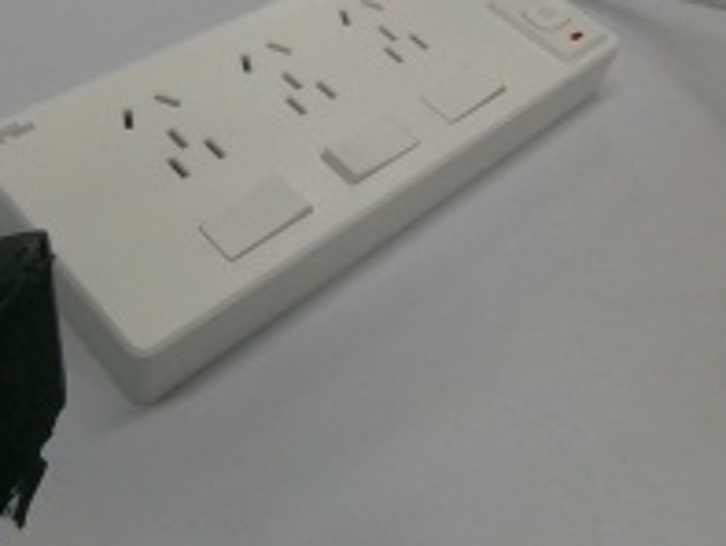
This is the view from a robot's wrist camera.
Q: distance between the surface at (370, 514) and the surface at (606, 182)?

around 0.149 meters

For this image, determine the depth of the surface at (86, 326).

around 0.199 meters

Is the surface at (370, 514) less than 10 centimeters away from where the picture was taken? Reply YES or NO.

NO

